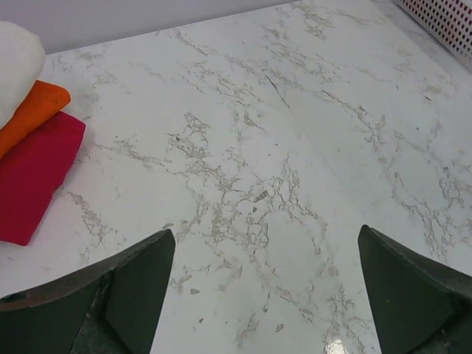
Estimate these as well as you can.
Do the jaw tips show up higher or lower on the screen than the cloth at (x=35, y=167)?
Lower.
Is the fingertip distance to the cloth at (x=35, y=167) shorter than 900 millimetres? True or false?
True.
